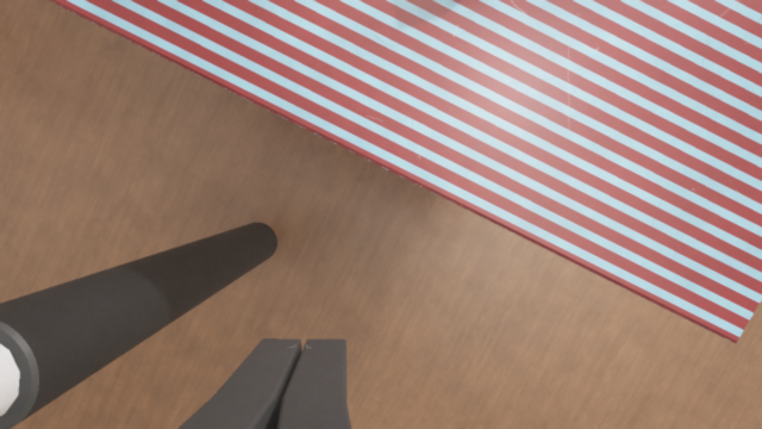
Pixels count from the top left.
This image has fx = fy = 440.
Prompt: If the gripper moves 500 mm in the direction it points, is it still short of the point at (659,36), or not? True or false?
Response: False

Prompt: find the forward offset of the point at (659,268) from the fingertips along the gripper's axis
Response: 222 mm

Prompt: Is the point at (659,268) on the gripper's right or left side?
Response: Right

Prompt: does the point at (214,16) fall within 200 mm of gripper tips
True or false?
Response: False

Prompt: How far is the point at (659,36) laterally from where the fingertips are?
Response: Right 208 mm

